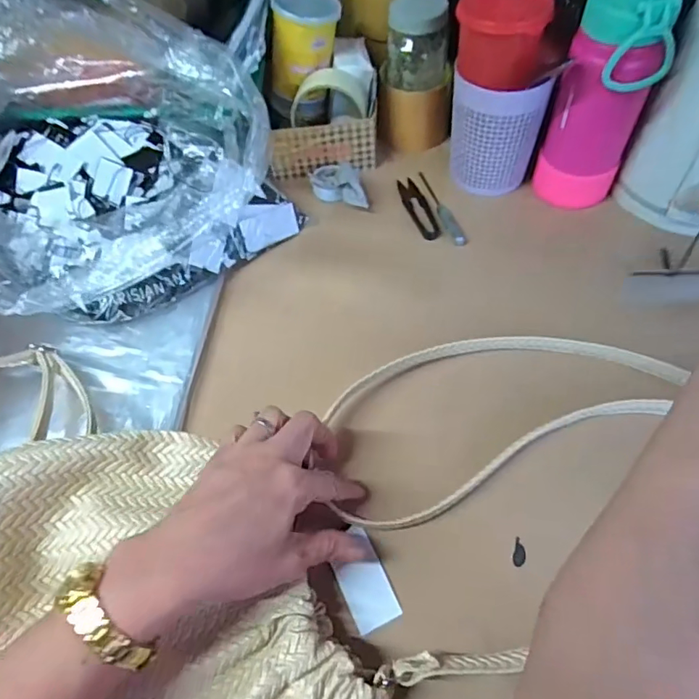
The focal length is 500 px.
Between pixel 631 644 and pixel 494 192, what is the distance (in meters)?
0.440

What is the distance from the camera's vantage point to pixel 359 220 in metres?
0.534

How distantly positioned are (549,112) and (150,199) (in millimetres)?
389

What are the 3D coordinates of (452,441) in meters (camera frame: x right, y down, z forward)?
(0.081, 0.072, 0.391)

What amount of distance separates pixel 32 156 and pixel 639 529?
0.576 m

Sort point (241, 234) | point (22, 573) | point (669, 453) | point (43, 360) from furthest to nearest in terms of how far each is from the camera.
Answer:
point (241, 234) → point (43, 360) → point (22, 573) → point (669, 453)

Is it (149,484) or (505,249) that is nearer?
(149,484)

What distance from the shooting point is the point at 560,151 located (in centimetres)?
48.2

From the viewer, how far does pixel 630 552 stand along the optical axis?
209 mm

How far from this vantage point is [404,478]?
384 mm

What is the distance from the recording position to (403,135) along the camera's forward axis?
577 mm

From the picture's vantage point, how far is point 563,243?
18.73 inches

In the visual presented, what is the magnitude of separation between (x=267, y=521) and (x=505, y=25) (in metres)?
0.426

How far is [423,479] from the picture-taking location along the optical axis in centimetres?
38.2

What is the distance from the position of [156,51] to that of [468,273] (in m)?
0.329

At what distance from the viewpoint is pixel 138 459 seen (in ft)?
1.170

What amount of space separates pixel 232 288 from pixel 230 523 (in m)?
0.267

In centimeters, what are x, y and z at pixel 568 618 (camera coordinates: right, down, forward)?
(10.5, 12.9, 23.9)

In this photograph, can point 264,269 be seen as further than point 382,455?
Yes

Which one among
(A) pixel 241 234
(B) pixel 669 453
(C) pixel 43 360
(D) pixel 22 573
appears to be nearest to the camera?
(B) pixel 669 453

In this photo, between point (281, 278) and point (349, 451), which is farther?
point (281, 278)

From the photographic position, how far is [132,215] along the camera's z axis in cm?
45.9

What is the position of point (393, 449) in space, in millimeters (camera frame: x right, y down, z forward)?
(34, 78, 392)
